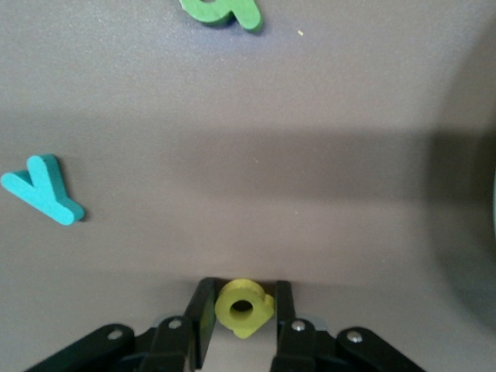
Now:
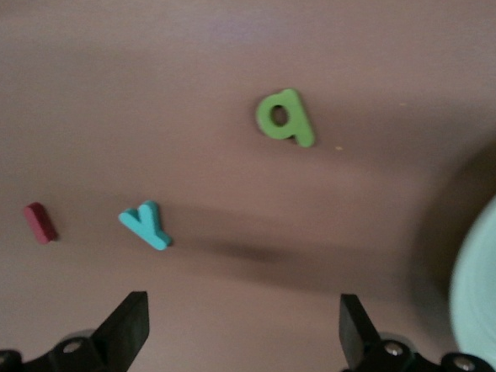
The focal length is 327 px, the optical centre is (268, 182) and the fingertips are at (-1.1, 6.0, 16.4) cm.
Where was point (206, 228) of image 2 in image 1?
[132, 185]
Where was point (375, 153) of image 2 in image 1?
[353, 32]
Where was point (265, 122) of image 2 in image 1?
out of view
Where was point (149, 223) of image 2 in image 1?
[45, 185]
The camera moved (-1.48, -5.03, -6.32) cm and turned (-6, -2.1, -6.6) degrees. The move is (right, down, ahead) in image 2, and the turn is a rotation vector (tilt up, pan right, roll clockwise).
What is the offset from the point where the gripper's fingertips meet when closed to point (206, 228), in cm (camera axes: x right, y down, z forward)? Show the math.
Same point in image 1: (132, 185)
Lens distortion: small
With the camera's turn undone = (132, 185) rotated by (6, 2.1, 6.6) degrees = (147, 136)
Parallax in y = 136 - 228 = -92 px
Pixels from centre = 136 - 182 = -46 px
Depth = (focal length * move down - pixels from centre * move ahead) / parallax = (327 * (-5.03) - (-46) * (-6.32)) / (-92) = (-1644.81 - 290.72) / (-92) = -1935.53 / (-92) = 21.0 cm
Right of the camera = (x - centre x) * depth / focal length = (206 - 268) * 21.0 / 327 = -4.0 cm
Down from the camera = (y - centre y) * depth / focal length = (228 - 182) * 21.0 / 327 = 3.0 cm
From the fingertips = (right, down, depth) - fingertips = (-4.0, 3.0, 21.0) - (-1.1, 6.0, 16.4) = (-2.9, -3.0, 4.6) cm
Between the fingers? no
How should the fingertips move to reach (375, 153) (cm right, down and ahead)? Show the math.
Same point in image 1: (353, 32)
Lens distortion: small
With the camera's turn undone = (353, 32) rotated by (6, 2.1, 6.6) degrees = (391, -1)
Parallax in y = -1 - 153 = -154 px
Pixels from centre = -1 - 182 = -183 px
Depth = (focal length * move down - pixels from centre * move ahead) / parallax = (327 * (-5.03) - (-183) * (-6.32)) / (-154) = (-1644.81 - 1156.56) / (-154) = -2801.37 / (-154) = 18.2 cm
Right of the camera = (x - centre x) * depth / focal length = (375 - 268) * 18.2 / 327 = 6.0 cm
Down from the camera = (y - centre y) * depth / focal length = (153 - 182) * 18.2 / 327 = -1.6 cm
From the fingertips = (right, down, depth) - fingertips = (6.0, -1.6, 18.2) - (-1.1, 6.0, 16.4) = (7.1, -7.6, 1.8) cm
Between the fingers? no
